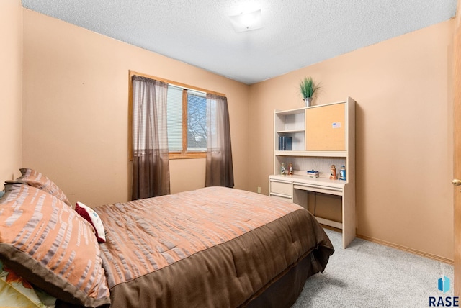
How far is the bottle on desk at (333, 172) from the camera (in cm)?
292.8
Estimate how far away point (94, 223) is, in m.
1.264
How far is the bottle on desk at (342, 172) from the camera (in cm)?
281.2
